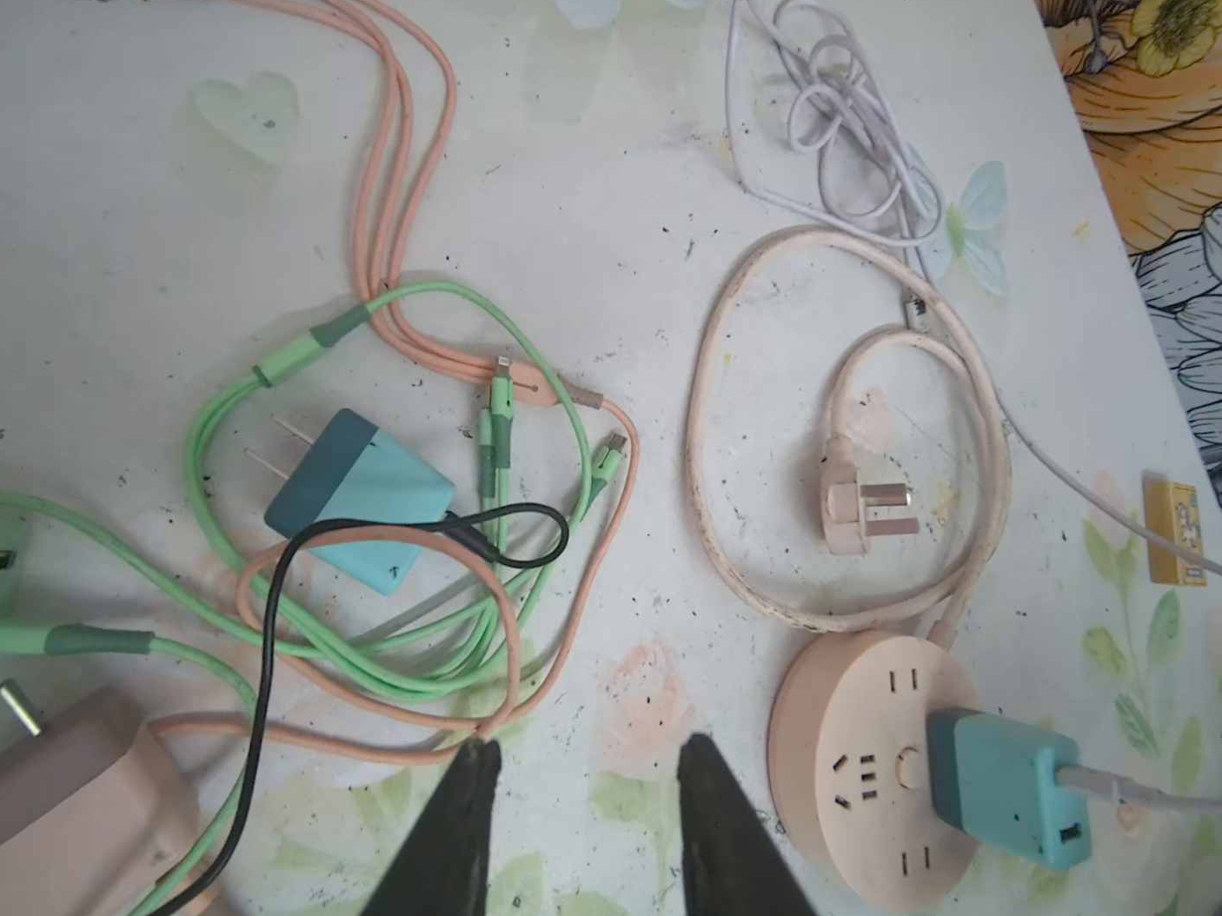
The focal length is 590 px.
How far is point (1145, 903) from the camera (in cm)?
33.0
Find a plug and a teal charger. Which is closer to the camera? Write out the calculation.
Plug: pixel (995, 758), depth ≈ 22.4 cm
Teal charger: pixel (358, 475), depth ≈ 18.4 cm
Comparison: 18.4 < 22.4
Closer to the camera: teal charger
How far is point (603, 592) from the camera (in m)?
0.237
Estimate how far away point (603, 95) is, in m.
0.269
